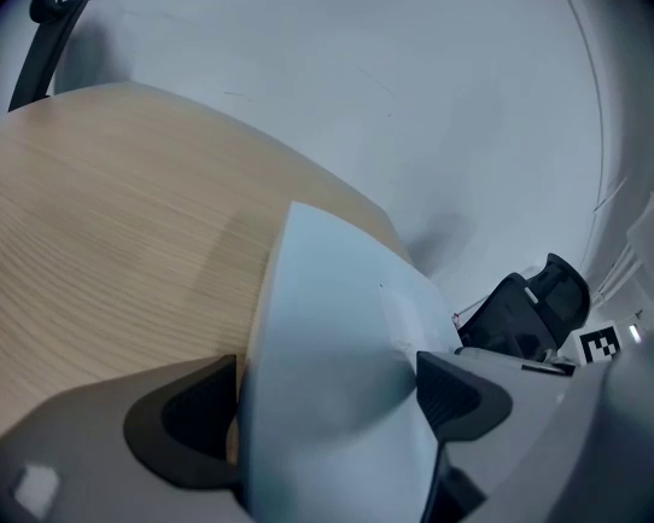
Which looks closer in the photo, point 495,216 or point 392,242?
point 392,242

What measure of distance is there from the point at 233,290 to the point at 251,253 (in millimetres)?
48

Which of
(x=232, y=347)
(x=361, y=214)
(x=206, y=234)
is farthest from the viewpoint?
(x=361, y=214)

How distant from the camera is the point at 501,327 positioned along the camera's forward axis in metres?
0.515

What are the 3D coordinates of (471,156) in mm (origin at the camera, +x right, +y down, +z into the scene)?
(531, -400, 517)

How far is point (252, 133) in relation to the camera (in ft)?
1.373

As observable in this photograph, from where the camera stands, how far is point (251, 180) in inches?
10.39

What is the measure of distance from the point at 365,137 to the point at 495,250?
1.031 metres

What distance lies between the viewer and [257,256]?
176 millimetres

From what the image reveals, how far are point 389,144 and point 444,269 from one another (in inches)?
31.07

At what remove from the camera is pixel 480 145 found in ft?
1.586

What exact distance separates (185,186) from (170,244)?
9.3 centimetres

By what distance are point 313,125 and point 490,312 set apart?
3.185ft

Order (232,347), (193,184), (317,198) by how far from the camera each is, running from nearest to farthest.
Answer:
(232,347) → (193,184) → (317,198)

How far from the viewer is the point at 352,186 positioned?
2.014 ft

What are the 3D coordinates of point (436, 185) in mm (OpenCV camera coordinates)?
(415, -297, 608)

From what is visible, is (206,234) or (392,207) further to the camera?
(392,207)

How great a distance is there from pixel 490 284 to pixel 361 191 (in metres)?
1.316

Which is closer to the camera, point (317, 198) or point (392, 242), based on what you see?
point (317, 198)

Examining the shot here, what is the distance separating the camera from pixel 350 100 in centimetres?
42.1

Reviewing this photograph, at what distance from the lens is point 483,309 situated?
0.633 metres

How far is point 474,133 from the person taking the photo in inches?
18.01

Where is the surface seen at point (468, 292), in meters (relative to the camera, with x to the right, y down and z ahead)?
(1.086, 0.233, 1.164)
